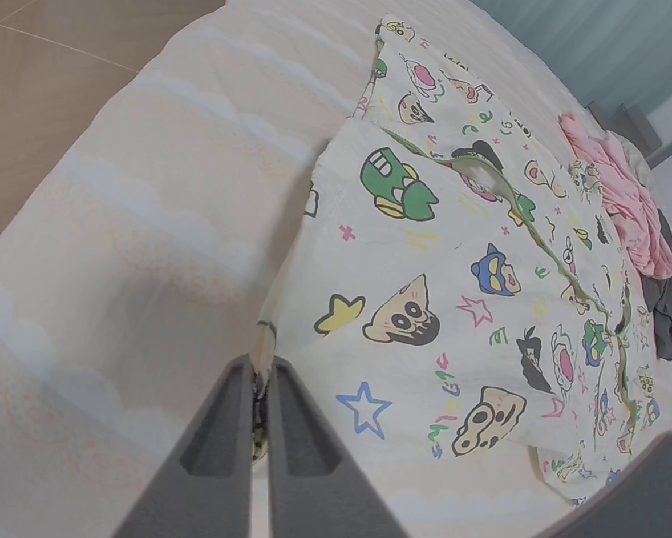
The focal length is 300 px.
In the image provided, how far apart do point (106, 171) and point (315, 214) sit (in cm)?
10.0

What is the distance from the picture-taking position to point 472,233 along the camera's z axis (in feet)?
0.594

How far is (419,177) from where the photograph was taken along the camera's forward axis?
16.2cm

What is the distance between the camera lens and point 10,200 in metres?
0.333

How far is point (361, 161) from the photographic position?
0.474 ft

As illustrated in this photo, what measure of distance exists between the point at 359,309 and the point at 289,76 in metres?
0.167

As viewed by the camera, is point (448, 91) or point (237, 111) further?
point (448, 91)

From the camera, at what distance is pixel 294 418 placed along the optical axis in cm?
7.0

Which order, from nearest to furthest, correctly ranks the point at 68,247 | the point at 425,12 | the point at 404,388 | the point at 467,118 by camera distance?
the point at 68,247 < the point at 404,388 < the point at 467,118 < the point at 425,12

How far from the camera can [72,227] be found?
0.090 metres

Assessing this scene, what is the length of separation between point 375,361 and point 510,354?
101 mm

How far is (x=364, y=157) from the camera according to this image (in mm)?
146

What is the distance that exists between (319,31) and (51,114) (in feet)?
2.174

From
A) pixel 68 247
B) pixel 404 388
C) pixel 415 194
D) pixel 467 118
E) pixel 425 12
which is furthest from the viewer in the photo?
pixel 425 12

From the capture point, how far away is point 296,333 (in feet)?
0.349

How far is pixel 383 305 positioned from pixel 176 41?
22.4 cm

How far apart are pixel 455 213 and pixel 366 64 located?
17.1cm

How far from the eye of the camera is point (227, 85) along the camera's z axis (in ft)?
0.499

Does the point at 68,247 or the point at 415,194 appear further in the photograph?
the point at 415,194

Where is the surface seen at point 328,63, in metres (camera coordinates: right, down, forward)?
(0.001, -0.168, 0.210)

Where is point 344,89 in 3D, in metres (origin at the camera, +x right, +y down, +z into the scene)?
(0.012, -0.136, 0.205)

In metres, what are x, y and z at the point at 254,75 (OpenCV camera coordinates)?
(-0.050, -0.129, 0.166)

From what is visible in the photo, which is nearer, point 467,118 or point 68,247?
point 68,247
